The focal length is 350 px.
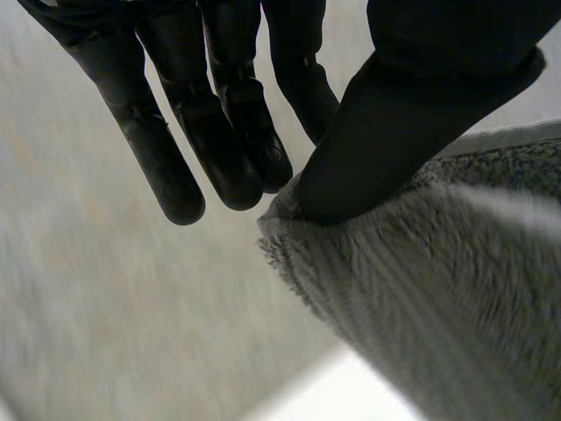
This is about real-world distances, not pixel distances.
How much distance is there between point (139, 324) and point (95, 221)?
0.188 metres

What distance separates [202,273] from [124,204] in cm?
17.7

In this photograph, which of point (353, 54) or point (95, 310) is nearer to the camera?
point (95, 310)

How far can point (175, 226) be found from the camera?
0.592 m

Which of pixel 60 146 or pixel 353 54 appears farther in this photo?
pixel 353 54

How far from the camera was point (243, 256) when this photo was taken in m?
0.601

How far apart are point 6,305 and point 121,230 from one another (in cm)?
20.9

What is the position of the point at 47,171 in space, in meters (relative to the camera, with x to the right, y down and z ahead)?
(-0.394, -0.071, 0.575)

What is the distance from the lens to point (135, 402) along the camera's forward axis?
21.73 inches

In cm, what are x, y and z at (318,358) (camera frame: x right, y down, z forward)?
(6.5, 25.2, 59.7)

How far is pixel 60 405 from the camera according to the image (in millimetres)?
538

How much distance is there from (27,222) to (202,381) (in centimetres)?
39.0

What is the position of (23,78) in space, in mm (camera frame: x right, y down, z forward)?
(-443, -232, 586)

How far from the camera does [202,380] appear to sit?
1.867 ft

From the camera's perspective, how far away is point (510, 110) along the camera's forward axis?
0.707 meters

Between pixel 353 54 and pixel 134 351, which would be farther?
pixel 353 54

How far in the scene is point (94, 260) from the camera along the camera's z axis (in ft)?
1.866

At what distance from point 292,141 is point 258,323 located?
33.0 cm

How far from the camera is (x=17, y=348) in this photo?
0.540m

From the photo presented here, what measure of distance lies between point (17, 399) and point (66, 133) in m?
0.431

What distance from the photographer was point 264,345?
0.588 m
